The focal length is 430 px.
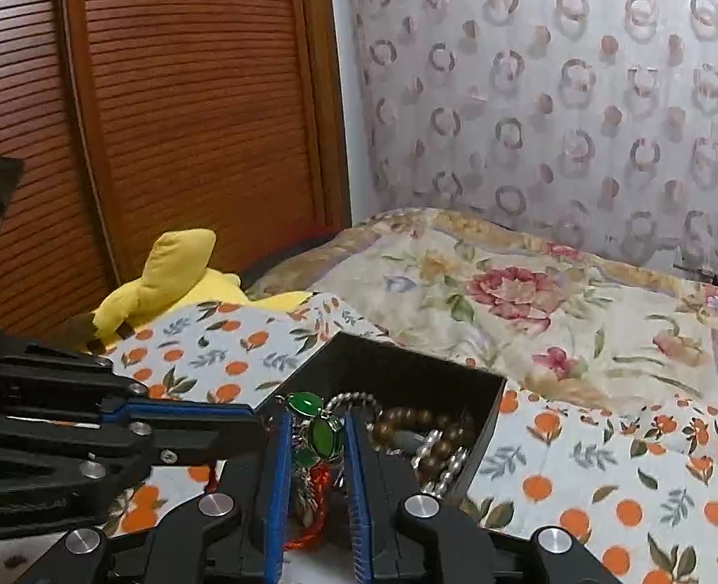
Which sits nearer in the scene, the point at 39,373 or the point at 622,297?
the point at 39,373

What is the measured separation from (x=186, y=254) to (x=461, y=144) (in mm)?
1692

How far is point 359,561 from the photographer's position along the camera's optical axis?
0.07m

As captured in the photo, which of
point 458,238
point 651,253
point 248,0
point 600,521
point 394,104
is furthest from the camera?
point 394,104

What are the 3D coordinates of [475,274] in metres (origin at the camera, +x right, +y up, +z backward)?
(0.316, 0.050, -1.150)

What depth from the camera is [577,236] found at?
1.85 m

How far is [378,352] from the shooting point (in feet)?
1.00

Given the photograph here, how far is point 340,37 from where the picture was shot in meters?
2.01

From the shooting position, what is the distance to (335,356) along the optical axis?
0.32 metres

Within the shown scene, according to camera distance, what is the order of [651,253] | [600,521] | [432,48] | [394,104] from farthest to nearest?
[394,104], [432,48], [651,253], [600,521]

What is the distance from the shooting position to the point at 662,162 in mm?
1475

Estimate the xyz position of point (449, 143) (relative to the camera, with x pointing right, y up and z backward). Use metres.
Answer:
(0.452, 0.727, -2.010)

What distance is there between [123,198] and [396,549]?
3.013 ft

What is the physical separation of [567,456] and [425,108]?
6.628 feet

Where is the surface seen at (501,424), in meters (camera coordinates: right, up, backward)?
(0.107, -0.097, -0.300)

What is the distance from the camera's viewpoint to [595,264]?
114.5 centimetres

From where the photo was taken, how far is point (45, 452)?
3.75 inches

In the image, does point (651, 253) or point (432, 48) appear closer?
point (651, 253)

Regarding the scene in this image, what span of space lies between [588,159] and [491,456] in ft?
5.98

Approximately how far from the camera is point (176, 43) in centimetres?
80.6

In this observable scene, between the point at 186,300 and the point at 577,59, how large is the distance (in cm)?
180.9

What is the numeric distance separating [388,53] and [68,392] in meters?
2.22

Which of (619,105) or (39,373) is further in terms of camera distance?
(619,105)
